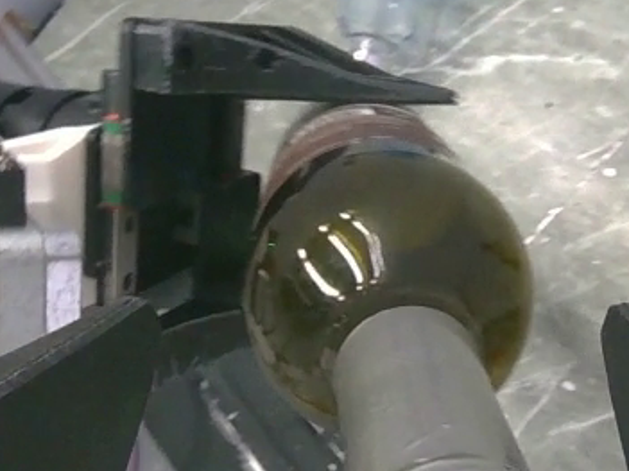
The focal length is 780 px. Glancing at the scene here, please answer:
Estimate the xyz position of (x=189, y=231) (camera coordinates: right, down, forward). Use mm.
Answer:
(-47, -2, 303)

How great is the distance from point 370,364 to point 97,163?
15.2cm

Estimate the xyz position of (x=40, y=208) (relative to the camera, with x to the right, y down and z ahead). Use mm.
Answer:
(-75, -8, 225)

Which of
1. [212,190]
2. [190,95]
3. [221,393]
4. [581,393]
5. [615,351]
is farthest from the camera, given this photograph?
[221,393]

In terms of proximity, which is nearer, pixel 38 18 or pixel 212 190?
pixel 212 190

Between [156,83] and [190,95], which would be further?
[190,95]

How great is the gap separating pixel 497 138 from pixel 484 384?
1.422ft

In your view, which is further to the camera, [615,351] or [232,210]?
[232,210]

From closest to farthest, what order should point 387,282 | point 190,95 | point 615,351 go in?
point 615,351, point 387,282, point 190,95

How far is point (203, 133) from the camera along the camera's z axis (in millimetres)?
285

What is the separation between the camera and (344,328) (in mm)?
167

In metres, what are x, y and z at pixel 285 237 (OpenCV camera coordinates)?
(-0.006, 0.000, 0.186)

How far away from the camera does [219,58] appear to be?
254 mm

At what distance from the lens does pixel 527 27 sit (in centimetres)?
54.6

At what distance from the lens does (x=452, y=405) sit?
117 mm

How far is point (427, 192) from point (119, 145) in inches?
4.48

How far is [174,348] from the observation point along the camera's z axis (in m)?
0.272

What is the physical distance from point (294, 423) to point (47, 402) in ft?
1.551

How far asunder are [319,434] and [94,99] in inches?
13.27

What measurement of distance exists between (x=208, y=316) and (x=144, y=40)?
99 millimetres

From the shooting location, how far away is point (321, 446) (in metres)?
0.558

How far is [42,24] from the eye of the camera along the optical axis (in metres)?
0.816

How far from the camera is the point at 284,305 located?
0.182 metres
